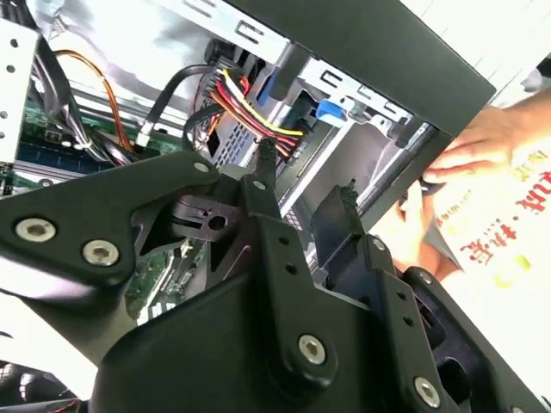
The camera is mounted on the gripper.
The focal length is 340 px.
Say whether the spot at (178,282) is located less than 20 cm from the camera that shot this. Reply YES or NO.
NO
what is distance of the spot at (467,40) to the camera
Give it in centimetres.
38 cm, roughly.
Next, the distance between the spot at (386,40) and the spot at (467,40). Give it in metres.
Somewhere around 0.30 m.
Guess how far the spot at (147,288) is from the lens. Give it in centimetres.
Maybe 37 cm.
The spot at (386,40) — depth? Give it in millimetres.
About 156 mm from the camera.
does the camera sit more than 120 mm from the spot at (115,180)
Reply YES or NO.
NO
